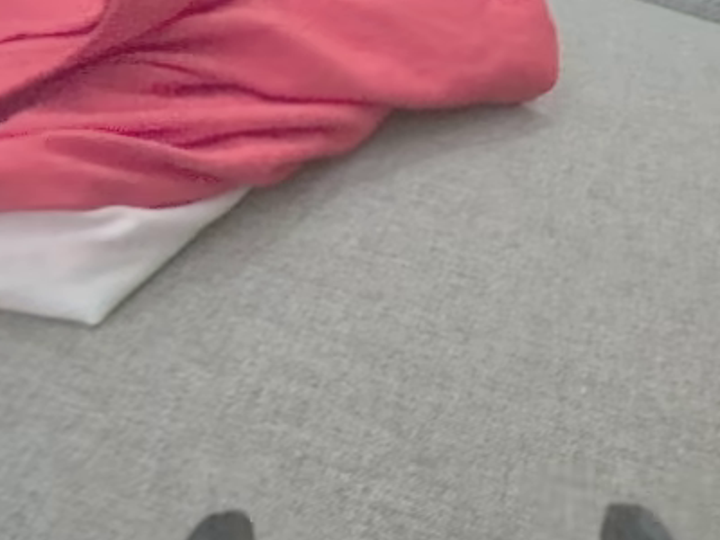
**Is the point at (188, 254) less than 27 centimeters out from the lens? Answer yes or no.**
yes

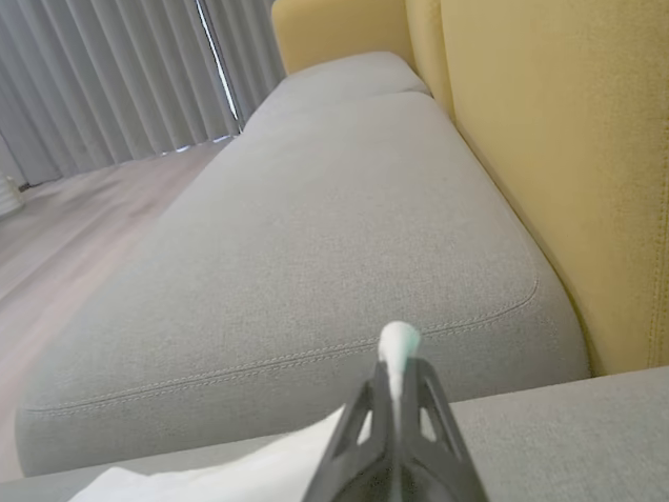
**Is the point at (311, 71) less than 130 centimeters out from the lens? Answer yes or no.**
no

